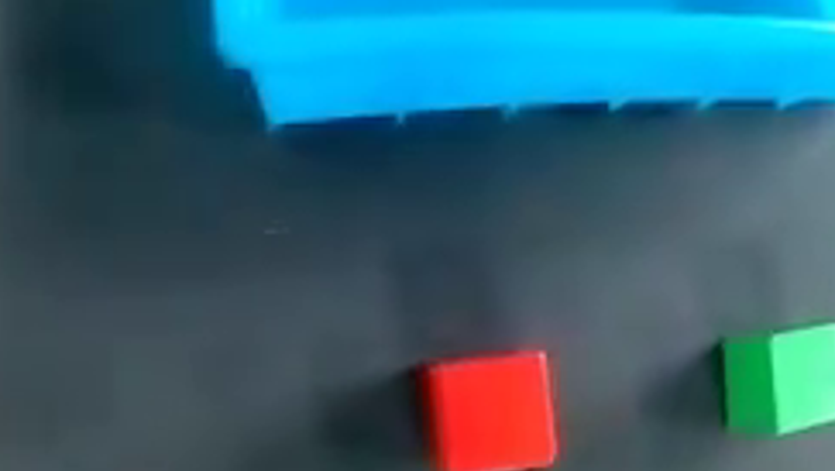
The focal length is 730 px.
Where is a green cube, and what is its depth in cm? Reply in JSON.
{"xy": [788, 373], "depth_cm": 19.0}
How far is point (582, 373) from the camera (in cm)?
21.3
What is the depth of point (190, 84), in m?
0.215
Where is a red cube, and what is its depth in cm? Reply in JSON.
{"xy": [493, 414], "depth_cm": 18.1}
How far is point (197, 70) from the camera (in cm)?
21.6
